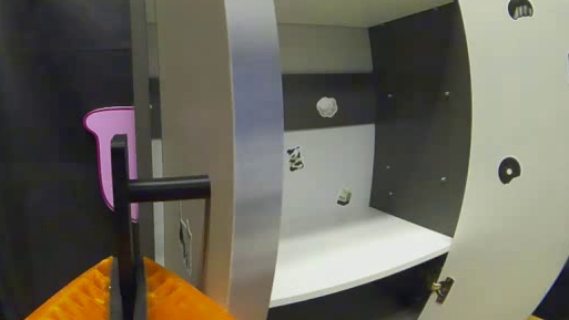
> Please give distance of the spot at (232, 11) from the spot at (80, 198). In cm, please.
71.5
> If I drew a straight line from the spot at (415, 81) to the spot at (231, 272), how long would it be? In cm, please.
62.3
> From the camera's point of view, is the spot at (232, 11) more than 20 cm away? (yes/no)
no
